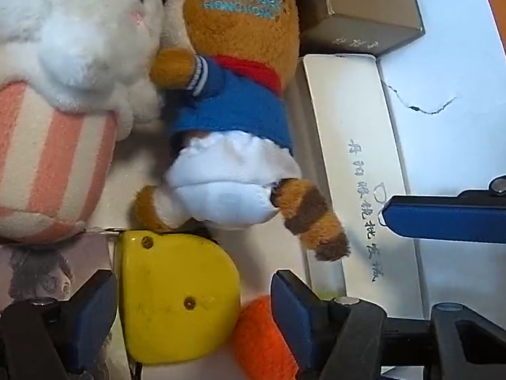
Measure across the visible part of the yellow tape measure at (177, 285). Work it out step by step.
Physical size ≈ 5.2 cm
Endpoints: (176, 233), (180, 364)
Size in the image = √((180 - 176)² + (364 - 233)²) = 131 px
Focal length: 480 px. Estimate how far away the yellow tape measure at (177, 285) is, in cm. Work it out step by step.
Distance = focal length × physical size / size in the image = 480 × 5.2 / 131 = 19.1 cm
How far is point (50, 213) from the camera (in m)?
0.140
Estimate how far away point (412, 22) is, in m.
0.205
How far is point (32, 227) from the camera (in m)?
0.142
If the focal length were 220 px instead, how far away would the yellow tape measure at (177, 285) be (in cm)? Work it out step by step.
Distance = focal length × physical size / size in the image = 220 × 5.2 / 131 = 8.7 cm
